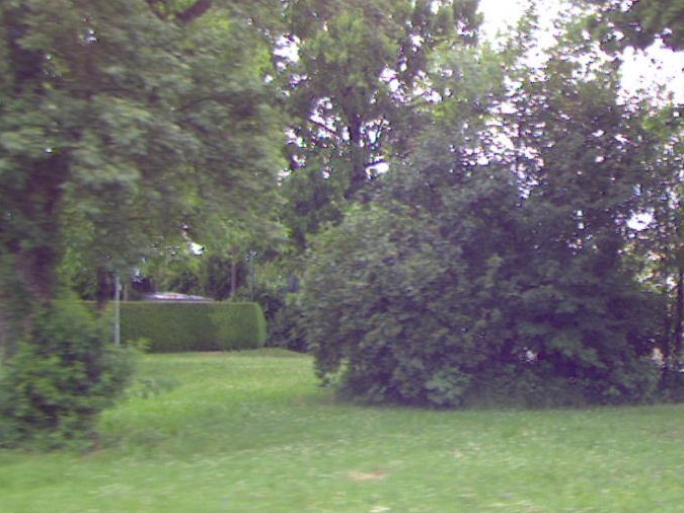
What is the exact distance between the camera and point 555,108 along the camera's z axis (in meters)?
15.5

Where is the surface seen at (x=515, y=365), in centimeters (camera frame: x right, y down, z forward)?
(272, 163, 1531)

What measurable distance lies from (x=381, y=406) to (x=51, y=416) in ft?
13.6

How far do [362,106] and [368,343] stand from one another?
98.0ft

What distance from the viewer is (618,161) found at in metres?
15.3

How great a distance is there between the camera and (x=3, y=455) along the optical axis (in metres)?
9.47

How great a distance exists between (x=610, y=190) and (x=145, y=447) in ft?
26.2

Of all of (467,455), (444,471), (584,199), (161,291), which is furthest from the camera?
(161,291)

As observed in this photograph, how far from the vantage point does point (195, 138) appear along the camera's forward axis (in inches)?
465

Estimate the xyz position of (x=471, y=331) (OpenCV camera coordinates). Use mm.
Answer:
(2009, 1097, 15137)

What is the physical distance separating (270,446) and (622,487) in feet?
11.5

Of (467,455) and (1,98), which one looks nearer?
(467,455)

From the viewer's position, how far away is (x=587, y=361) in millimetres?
15312

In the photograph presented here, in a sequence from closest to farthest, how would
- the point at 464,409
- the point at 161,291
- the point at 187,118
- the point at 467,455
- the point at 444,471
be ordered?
the point at 444,471 < the point at 467,455 < the point at 187,118 < the point at 464,409 < the point at 161,291

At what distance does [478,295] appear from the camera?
606 inches

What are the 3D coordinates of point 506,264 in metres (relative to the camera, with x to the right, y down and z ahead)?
(2.56, 0.11, 15.28)

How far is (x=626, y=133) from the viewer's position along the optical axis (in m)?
16.0

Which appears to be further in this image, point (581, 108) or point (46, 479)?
point (581, 108)

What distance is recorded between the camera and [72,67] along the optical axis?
35.4ft

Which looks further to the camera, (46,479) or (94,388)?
(94,388)

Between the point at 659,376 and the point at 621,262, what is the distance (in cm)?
208

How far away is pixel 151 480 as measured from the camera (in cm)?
719

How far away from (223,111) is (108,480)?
19.5 ft
